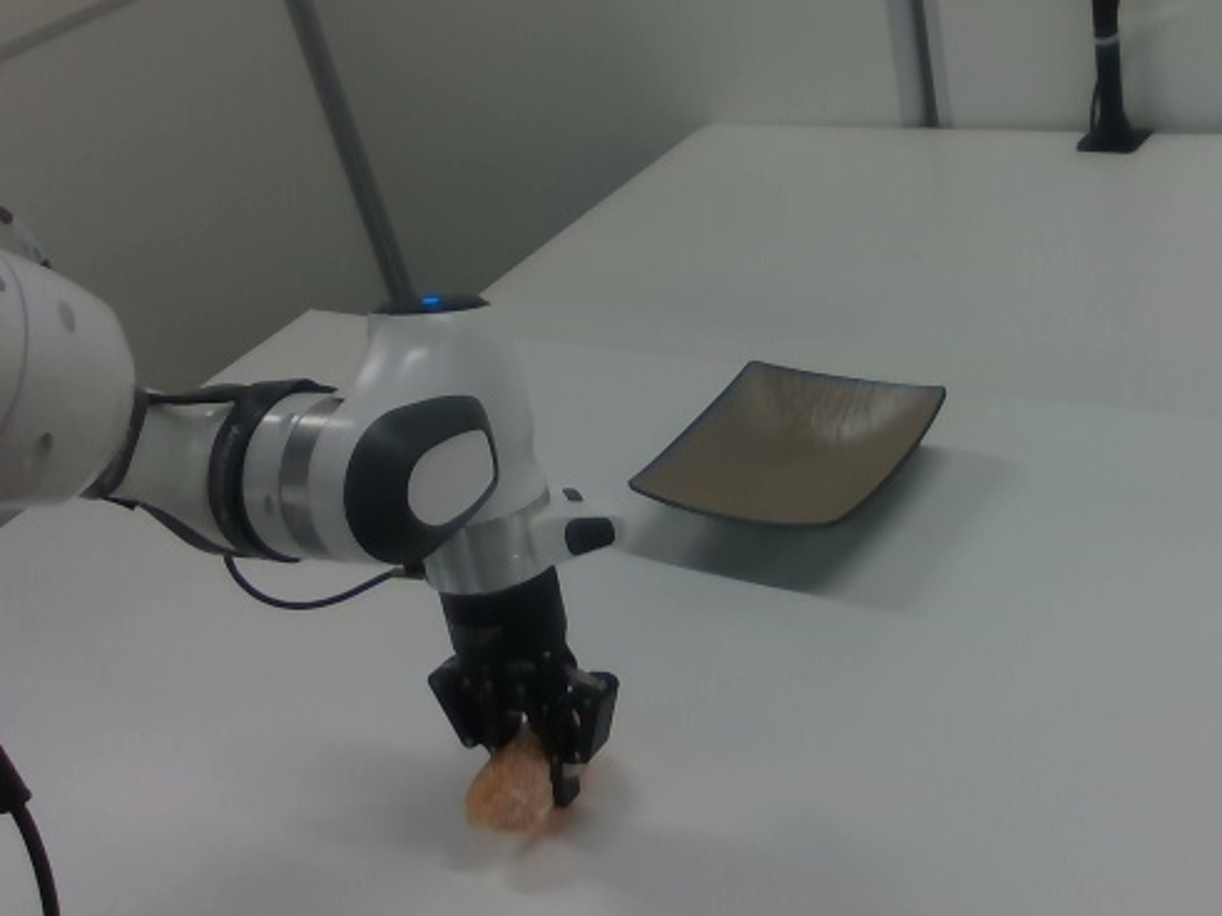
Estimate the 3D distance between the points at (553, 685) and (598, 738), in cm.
5.5
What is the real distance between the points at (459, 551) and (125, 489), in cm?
19.3
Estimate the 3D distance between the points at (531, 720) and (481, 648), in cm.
6.8
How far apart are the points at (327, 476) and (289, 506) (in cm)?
3.2
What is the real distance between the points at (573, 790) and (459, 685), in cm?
10.4
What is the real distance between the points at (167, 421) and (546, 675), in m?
0.284
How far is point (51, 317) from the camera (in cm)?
61.6
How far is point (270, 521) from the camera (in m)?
0.828
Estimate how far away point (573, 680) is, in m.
0.971
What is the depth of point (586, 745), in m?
0.980
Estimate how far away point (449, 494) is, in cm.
84.0
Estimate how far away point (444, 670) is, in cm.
101.6
